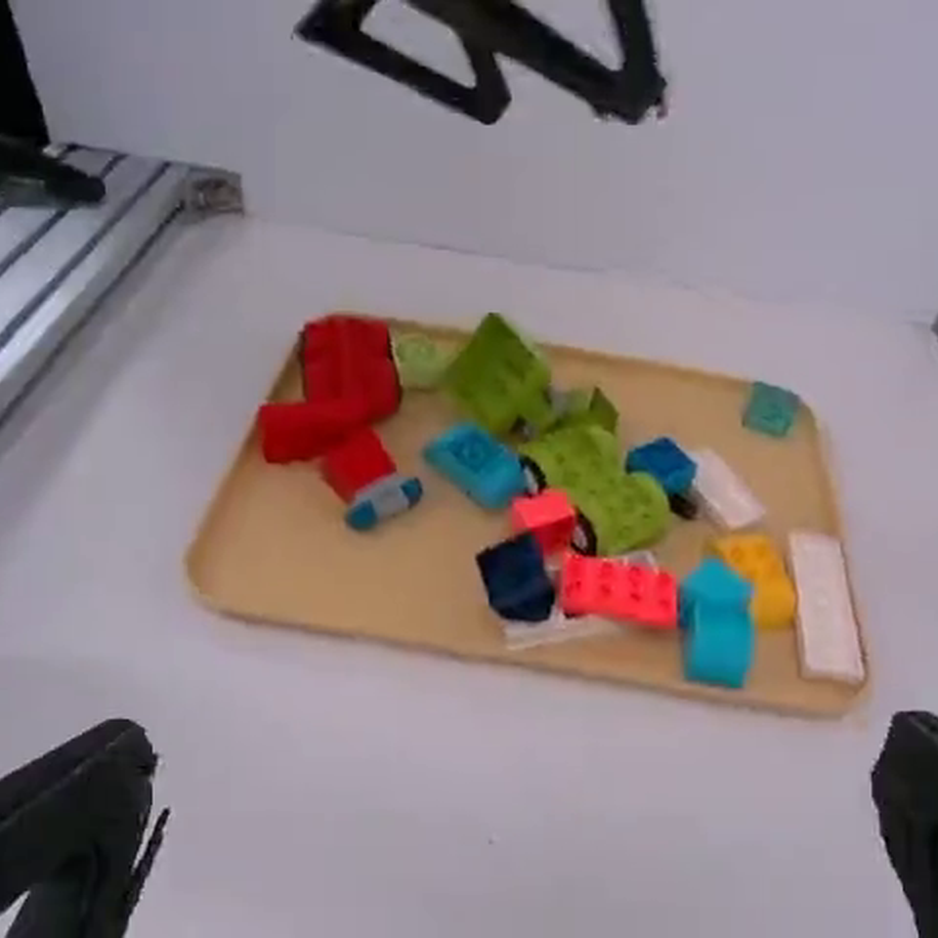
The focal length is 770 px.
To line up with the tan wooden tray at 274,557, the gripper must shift left.
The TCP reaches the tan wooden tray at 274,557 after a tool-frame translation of 0.136 m left, 0.155 m down and 0.295 m forward.
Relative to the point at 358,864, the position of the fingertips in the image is higher.
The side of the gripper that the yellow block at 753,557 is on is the right.
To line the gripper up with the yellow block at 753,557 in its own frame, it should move 0.138 m right and 0.165 m down.
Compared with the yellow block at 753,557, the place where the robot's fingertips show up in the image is lower.
